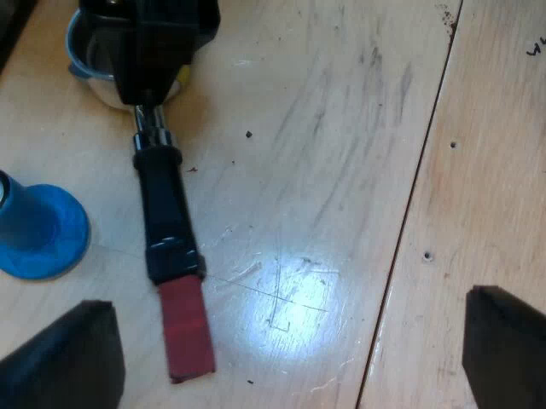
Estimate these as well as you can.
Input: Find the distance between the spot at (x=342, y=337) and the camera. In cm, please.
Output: Around 27.3 centimetres
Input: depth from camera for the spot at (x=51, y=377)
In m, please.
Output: Around 0.088 metres
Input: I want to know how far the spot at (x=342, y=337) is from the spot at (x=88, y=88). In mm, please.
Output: Around 203 millimetres
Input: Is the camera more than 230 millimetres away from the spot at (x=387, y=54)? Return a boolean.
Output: True
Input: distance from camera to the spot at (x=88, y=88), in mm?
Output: Around 303 millimetres
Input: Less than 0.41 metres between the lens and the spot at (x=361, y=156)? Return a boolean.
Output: True
